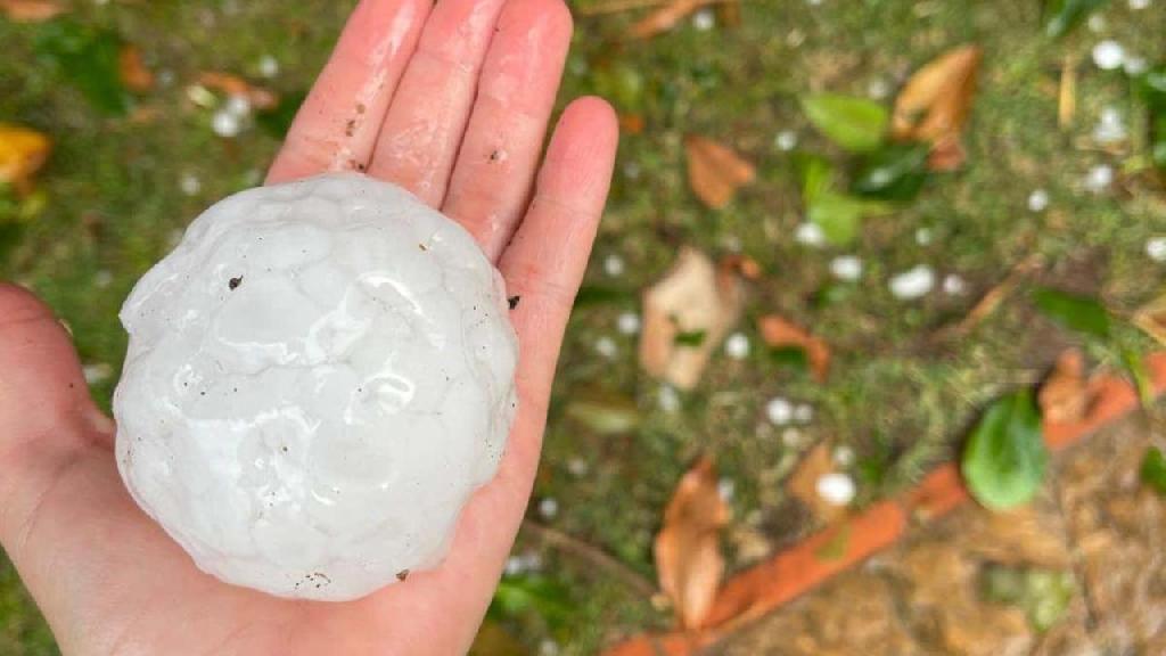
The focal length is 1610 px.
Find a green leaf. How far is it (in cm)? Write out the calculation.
Pixel: (1007, 453)
Edges: (993, 509), (1020, 391)
Size in pixels = sqrt((1020 - 993)**2 + (509 - 391)**2) = 121 px
Actual size ~ 6.4 cm
Distance from the camera = focal length * actual size / size in pixels = 1610 * 6.4 / 121 = 85.2 cm
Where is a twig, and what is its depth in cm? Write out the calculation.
Pixel: (590, 556)
Edges: (523, 522), (656, 590)
Size in pixels = sqrt((656 - 523)**2 + (590 - 522)**2) = 149 px
Actual size ~ 8.0 cm
Distance from the camera = focal length * actual size / size in pixels = 1610 * 8.0 / 149 = 86.4 cm
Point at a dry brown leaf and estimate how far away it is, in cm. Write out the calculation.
Pixel: (692, 544)
Edges: (686, 626), (701, 458)
Size in pixels = sqrt((701 - 686)**2 + (626 - 458)**2) = 169 px
Actual size ~ 8.9 cm
Distance from the camera = focal length * actual size / size in pixels = 1610 * 8.9 / 169 = 84.8 cm
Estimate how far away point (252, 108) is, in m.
0.900
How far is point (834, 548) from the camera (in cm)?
84.9
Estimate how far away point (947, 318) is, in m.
0.882
